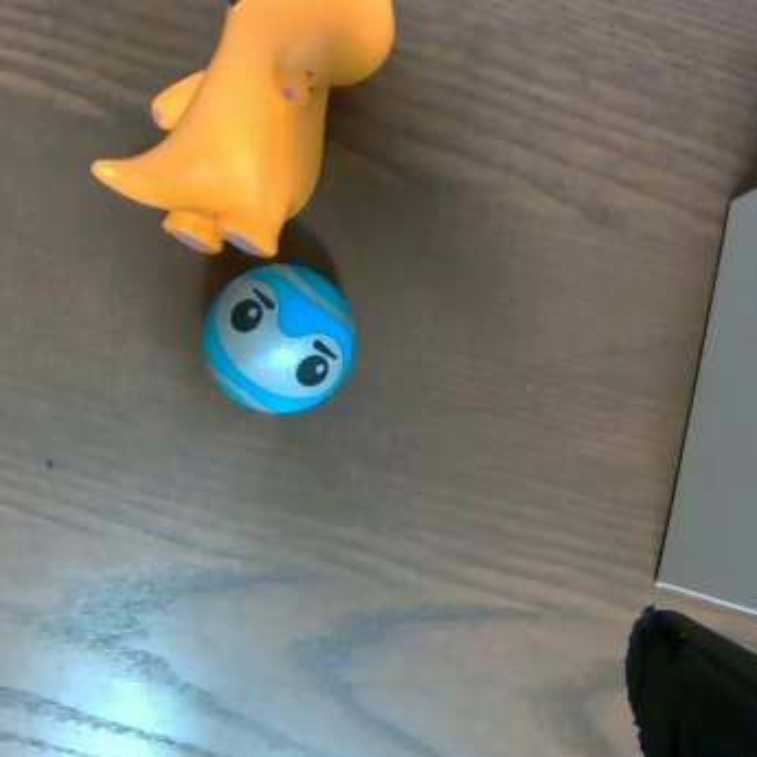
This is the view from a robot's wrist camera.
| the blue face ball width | 0.055 metres. |
